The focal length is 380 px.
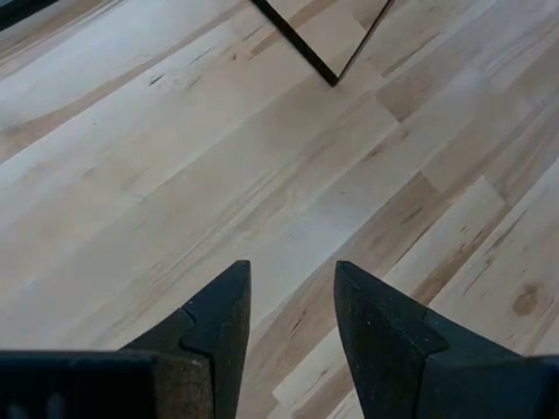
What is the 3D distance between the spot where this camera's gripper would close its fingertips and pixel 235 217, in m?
0.204

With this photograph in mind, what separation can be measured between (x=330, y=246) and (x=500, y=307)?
6.61 inches

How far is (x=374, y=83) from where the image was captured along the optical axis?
369mm

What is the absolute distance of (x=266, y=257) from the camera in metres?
0.307

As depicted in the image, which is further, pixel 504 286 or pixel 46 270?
pixel 504 286

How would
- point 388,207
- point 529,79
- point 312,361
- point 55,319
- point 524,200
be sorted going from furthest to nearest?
point 529,79 > point 524,200 > point 388,207 > point 312,361 > point 55,319

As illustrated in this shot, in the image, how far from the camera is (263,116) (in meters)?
0.335

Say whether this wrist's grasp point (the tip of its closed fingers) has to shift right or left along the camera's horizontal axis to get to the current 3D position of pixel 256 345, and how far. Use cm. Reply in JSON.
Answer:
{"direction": "left", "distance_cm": 2.3}

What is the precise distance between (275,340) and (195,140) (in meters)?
0.176

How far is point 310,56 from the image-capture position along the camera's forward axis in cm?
35.8

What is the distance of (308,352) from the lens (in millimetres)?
298

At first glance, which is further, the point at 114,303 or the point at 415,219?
the point at 415,219

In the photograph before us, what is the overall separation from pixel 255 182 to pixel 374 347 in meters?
0.250

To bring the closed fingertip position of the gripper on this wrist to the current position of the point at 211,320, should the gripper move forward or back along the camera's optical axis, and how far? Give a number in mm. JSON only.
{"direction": "back", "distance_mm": 41}

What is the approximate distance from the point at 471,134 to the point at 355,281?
350 mm

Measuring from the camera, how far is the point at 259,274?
30.3 centimetres

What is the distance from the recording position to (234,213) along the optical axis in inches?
12.19

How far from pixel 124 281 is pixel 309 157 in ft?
0.603

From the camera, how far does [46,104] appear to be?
0.294 metres

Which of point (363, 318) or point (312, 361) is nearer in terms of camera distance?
point (363, 318)

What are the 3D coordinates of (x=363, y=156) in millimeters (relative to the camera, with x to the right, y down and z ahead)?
(77, -48, 349)

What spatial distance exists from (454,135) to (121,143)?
31.0 centimetres

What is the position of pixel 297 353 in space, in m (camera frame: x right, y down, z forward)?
(0.014, 0.113, 0.296)

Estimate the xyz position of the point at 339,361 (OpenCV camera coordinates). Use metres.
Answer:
(0.048, 0.122, 0.302)

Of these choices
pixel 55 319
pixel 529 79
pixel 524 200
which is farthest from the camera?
pixel 529 79

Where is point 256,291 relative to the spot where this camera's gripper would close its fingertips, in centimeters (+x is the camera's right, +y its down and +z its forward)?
(-2.4, 4.5, 19.0)

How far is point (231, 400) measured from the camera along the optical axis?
0.239ft
